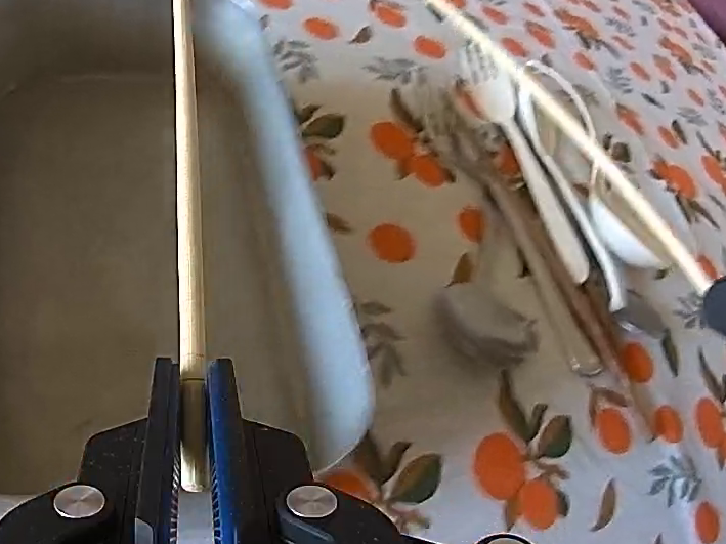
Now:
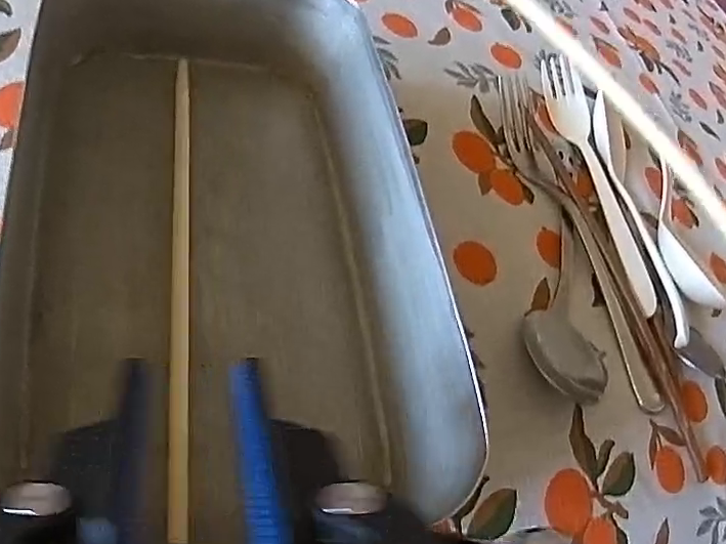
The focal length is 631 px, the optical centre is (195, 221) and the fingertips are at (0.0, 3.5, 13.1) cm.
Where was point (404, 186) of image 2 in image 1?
[299, 180]
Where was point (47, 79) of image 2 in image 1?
out of view
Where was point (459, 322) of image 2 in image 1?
[348, 298]
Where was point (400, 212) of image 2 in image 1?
[297, 204]
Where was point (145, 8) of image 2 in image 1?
[70, 35]
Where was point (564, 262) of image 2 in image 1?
[487, 237]
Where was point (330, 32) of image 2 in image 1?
[235, 43]
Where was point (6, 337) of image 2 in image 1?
out of view
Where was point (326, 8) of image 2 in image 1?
[231, 21]
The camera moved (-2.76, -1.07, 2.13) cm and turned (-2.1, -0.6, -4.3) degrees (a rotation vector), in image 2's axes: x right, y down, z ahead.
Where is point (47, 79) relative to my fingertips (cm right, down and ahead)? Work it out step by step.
Match in image 1: out of view, so can't triangulate
Depth by eye: about 22.5 cm
Right of the camera: about -5.5 cm
Down from the camera: about -5.3 cm
Offset = (right, down, depth) - fingertips = (-5.5, -5.3, 22.5) - (0.0, 3.5, 13.1) = (-5.5, -8.8, 9.4) cm
If I closed now, would that point be between the fingertips? no
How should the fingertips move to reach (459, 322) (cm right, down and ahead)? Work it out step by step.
Match in image 1: (348, 298)
Lens distortion: too large to triangulate
Depth by eye: about 15.6 cm
Right of the camera: about 7.0 cm
Down from the camera: about 2.7 cm
Offset = (right, down, depth) - fingertips = (7.0, 2.7, 15.6) - (0.0, 3.5, 13.1) = (7.0, -0.8, 2.5) cm
If I closed now, would that point be between the fingertips? no
